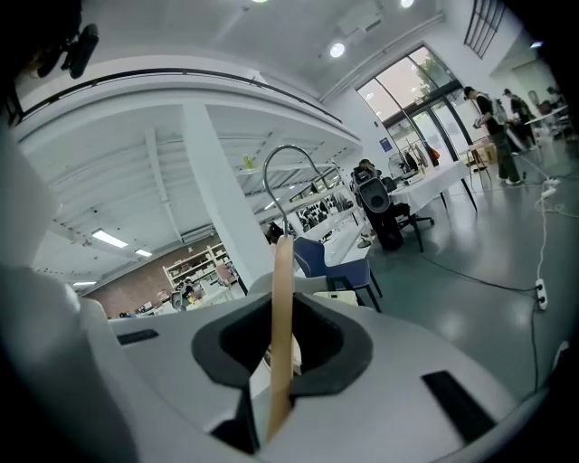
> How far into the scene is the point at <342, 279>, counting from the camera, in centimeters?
64 cm
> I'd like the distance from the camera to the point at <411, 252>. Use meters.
1.33 m
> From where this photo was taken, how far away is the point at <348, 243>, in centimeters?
184 cm
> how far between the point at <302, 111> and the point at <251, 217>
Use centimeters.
227 cm
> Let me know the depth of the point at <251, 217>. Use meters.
0.90 m
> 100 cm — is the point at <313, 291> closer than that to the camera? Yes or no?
yes
